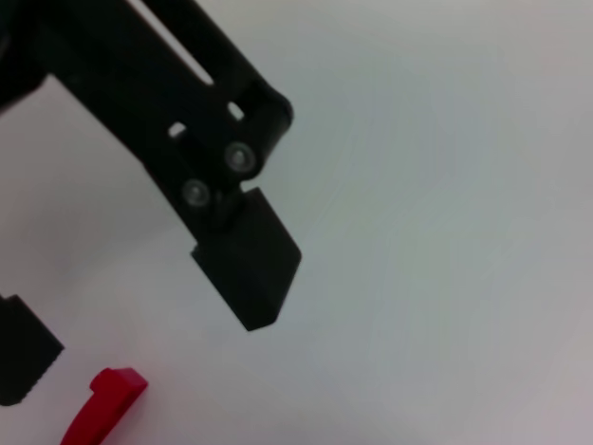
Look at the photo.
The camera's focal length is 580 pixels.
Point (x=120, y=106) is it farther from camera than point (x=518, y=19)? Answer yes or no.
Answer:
no
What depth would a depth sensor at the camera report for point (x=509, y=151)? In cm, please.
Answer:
roughly 21.2 centimeters
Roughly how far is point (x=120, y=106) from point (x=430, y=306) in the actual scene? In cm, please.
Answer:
roughly 14.2 centimeters
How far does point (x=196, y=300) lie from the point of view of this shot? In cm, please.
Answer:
roughly 21.4 centimeters
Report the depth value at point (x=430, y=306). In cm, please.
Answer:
roughly 20.5 centimeters
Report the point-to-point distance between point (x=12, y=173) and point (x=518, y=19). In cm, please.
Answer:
roughly 20.5 centimeters
